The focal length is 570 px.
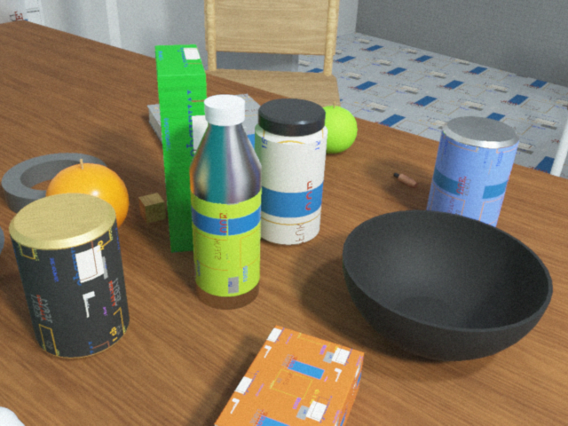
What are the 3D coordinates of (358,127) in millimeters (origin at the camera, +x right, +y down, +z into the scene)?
(112, -128, 858)

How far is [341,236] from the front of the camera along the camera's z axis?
60.1 centimetres

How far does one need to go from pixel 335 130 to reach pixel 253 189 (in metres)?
0.315

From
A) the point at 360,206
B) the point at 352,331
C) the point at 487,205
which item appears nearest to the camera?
the point at 352,331

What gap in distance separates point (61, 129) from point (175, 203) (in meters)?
0.371

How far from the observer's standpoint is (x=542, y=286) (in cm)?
44.9

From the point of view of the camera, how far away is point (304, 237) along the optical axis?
0.576m

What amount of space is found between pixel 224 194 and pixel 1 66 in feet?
2.711

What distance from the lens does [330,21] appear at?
1784mm

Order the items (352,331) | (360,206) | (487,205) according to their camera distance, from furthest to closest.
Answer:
(360,206) → (487,205) → (352,331)

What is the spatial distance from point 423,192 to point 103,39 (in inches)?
65.48

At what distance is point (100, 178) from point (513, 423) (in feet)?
1.335

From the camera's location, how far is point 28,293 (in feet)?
1.348

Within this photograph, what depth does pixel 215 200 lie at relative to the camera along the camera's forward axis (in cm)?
43.9

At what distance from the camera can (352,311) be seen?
1.643 feet

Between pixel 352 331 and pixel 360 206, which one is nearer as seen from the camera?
pixel 352 331

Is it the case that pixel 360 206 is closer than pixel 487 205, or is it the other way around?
pixel 487 205

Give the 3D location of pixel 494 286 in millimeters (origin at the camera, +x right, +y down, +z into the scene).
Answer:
(182, 63, 500)

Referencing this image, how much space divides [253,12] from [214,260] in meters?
1.478

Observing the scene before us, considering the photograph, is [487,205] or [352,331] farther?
[487,205]

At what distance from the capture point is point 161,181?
2.265ft

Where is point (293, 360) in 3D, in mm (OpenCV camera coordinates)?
(6, 102, 395)

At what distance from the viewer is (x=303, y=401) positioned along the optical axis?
36.5 centimetres
